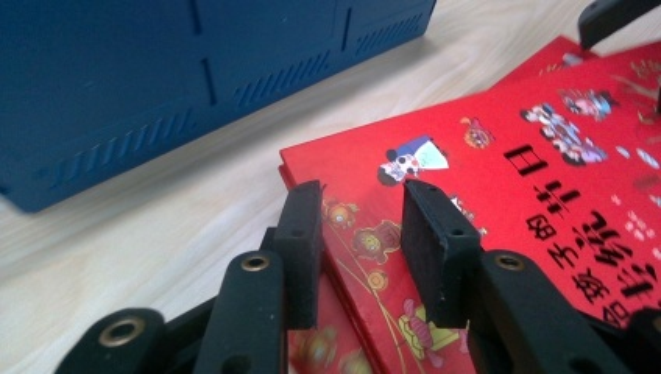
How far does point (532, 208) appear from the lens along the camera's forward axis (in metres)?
0.118

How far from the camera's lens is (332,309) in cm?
9.3

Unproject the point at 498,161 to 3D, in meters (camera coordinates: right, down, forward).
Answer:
(0.067, -0.010, 0.134)

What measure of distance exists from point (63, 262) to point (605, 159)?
224mm

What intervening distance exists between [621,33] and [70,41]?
1.285 feet

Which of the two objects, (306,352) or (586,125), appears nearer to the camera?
(306,352)

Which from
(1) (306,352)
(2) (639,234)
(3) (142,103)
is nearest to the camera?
(1) (306,352)

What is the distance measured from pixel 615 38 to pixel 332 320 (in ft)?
1.146

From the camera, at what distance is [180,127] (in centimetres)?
15.7

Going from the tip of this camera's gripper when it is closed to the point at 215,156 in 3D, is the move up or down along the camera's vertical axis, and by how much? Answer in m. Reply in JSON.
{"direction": "up", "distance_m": 0.022}

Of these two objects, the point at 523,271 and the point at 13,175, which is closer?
the point at 523,271

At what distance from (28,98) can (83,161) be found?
3.3 cm

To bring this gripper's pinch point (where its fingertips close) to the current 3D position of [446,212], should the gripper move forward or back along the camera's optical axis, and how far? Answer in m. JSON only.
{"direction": "back", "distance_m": 0.031}

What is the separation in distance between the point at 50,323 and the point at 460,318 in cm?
13.4

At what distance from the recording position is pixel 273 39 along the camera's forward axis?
0.158 metres

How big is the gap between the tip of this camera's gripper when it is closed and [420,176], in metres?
0.027

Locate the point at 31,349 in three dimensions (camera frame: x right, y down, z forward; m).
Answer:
(-0.099, 0.054, 0.112)

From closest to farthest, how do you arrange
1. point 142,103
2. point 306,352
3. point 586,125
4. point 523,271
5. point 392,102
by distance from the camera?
point 523,271
point 306,352
point 142,103
point 586,125
point 392,102

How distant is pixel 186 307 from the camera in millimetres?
124

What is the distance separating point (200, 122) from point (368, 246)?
4.28 inches

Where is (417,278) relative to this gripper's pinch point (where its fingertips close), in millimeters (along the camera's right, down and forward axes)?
(13, 17, -24)

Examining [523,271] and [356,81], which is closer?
[523,271]

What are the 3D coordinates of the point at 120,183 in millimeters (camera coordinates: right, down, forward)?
(-94, -2, 150)

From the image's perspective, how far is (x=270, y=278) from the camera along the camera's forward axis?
0.064 metres

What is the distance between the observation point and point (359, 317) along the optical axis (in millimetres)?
88

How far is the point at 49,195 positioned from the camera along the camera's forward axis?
13.6 centimetres

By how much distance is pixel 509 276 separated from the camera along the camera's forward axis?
6.4 cm
